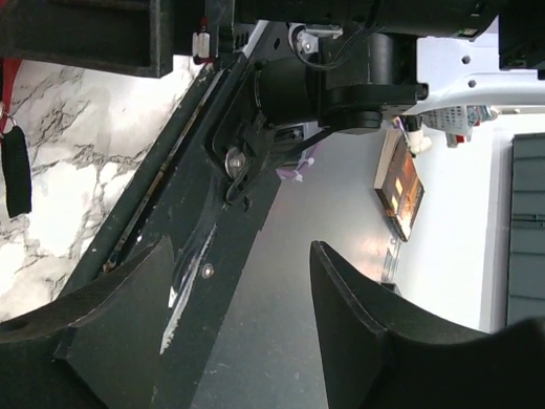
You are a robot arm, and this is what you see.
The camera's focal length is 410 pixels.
point (x=62, y=258) vs point (x=247, y=399) farther:
point (x=247, y=399)
point (x=208, y=5) range from camera (cm):
14.9
point (x=52, y=383) camera distance (cm):
6.1
